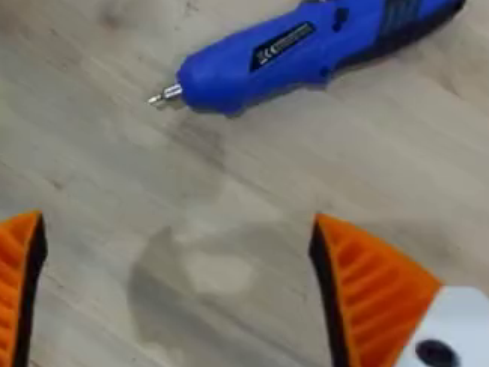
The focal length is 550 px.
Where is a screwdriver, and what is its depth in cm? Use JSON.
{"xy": [348, 29], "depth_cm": 36.8}
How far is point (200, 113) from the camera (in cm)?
41.5
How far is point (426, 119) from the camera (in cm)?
40.3
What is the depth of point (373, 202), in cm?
40.5
